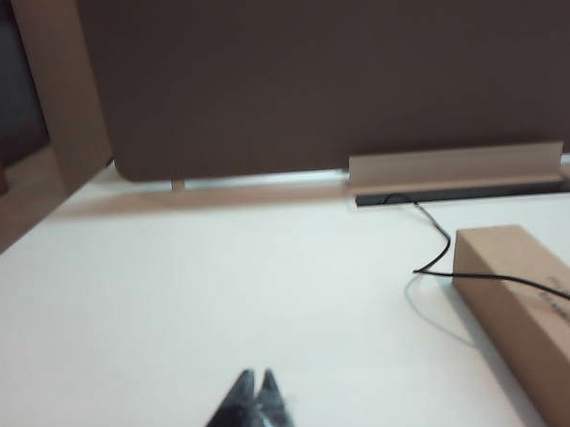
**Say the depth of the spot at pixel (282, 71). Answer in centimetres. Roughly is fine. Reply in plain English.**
Roughly 74 centimetres.

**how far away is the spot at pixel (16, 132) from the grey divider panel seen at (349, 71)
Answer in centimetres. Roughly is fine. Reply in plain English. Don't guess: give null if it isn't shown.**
Somewhere around 394 centimetres.

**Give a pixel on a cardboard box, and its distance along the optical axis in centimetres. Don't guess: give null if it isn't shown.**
(529, 317), 32 centimetres

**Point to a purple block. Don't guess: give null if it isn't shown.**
null

